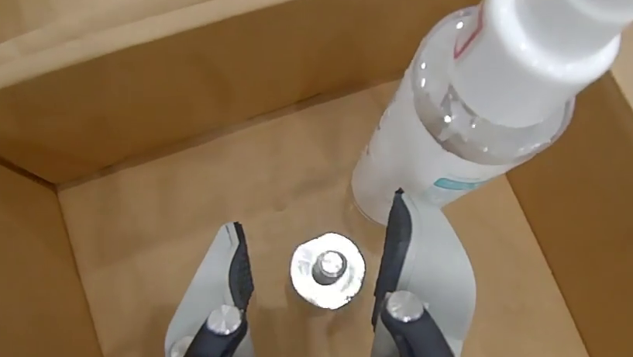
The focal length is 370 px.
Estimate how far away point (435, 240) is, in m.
0.104
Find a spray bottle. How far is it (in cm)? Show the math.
Pixel: (487, 90)
Opposite edges: (480, 4), (585, 87)
Size in the image = sqrt((585 - 480)^2 + (87 - 4)^2) = 134 px
Real size: about 2.5 cm
Distance from the camera = focal length * real size / size in the image = 370 * 2.5 / 134 = 6.9 cm
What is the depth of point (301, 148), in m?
0.178
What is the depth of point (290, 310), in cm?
16.5
